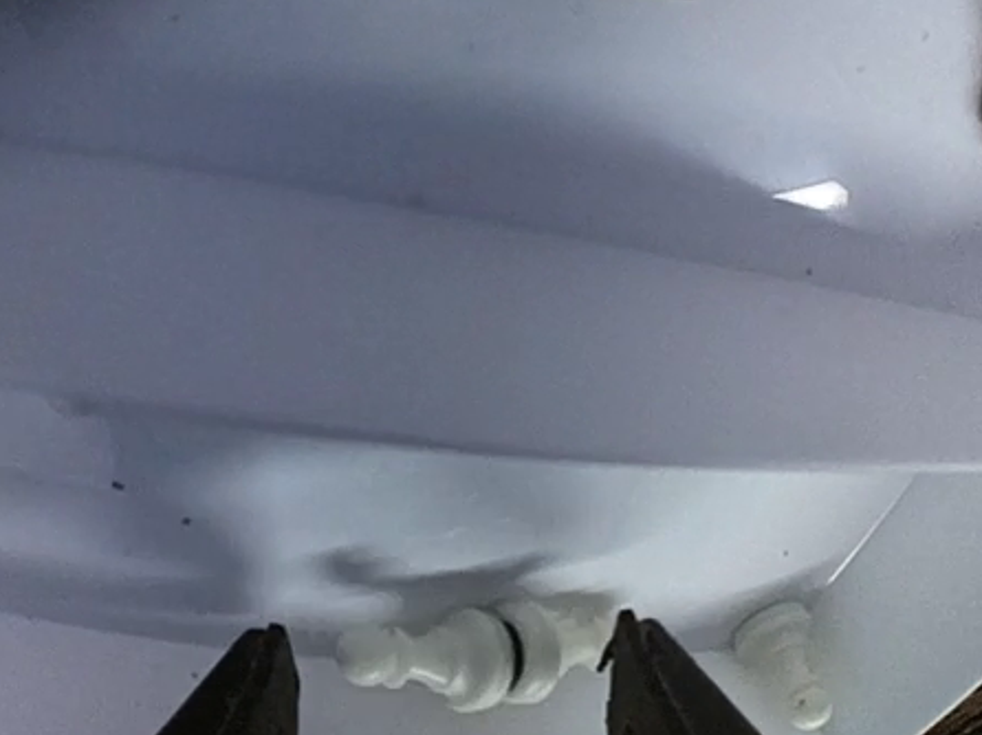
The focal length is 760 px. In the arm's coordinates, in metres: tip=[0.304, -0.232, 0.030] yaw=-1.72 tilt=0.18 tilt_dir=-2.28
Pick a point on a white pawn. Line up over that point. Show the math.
White pawn: pixel (769, 643)
Going straight down, the gripper lands at: (440, 594)
Error right in the picture ≈ 0.061 m
Error up in the picture ≈ -0.030 m
Picture right, in the arm's axes = (cos(yaw), sin(yaw)) = (cos(-1.72), sin(-1.72)) = (-0.149, -0.989)
Picture up, in the arm's axes = (-sin(yaw), cos(yaw)) = (0.989, -0.149)
Move = error right * picture right + error up * picture up = 0.061 * (-0.149, -0.989) + (-0.030) * (0.989, -0.149) = (-0.039, -0.056) m
Target = tip + move = (0.304, -0.232) + (-0.039, -0.056) = (0.265, -0.288) m
Distance to move = sqrt((-0.039)^2 + (-0.056)^2) = 0.068 m
Already lined up (within 0.02 m)? 0.068 >= 0.02, so no
